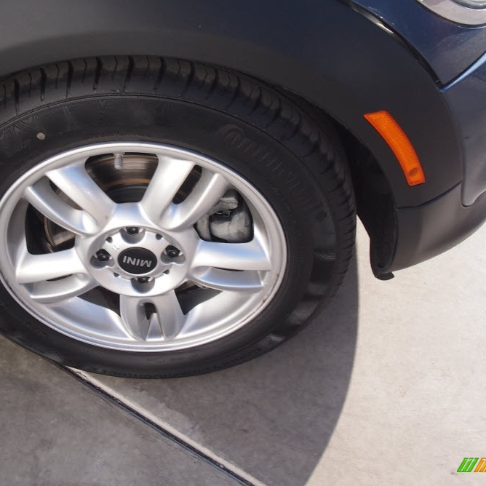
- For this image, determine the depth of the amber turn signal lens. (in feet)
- From the viewpoint of this photo, the amber turn signal lens is 4.4 feet away.
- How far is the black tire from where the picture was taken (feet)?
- The estimated depth of the black tire from the camera is 4.4 feet.
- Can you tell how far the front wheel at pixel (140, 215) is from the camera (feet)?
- The front wheel at pixel (140, 215) is at a depth of 4.7 feet.
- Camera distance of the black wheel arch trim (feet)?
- The camera is separated from the black wheel arch trim by 4.1 feet.
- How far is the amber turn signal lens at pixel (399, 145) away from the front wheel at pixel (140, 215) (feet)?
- The actual distance between the amber turn signal lens at pixel (399, 145) and the front wheel at pixel (140, 215) is close to 1.2 feet.
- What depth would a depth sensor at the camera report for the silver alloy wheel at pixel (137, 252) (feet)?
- The silver alloy wheel at pixel (137, 252) appears at a camera distance of 4.9 feet.
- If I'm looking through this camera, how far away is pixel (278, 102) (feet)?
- From the lens, pixel (278, 102) is about 4.4 feet away.
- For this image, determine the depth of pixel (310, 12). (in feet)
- Relative to the camera, pixel (310, 12) sits at a depth of 4.1 feet.
